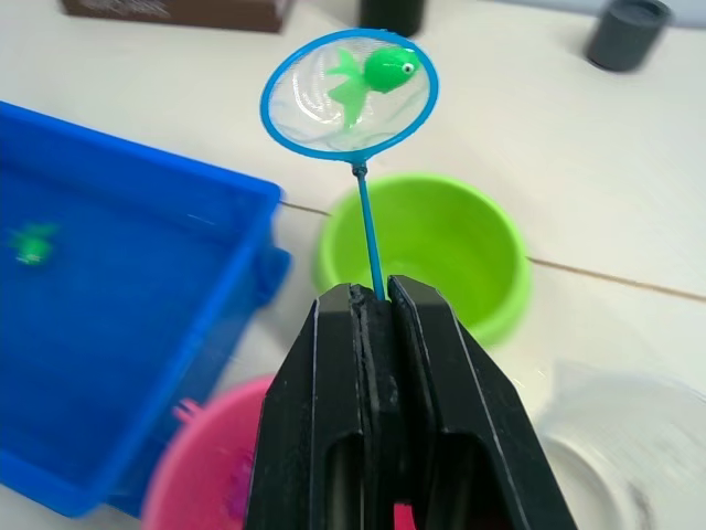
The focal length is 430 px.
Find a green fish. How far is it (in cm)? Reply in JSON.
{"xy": [391, 66], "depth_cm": 17.6}
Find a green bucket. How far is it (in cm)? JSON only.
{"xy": [445, 236], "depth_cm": 28.2}
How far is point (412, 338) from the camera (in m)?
0.07
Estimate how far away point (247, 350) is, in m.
0.27
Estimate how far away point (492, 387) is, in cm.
6.2
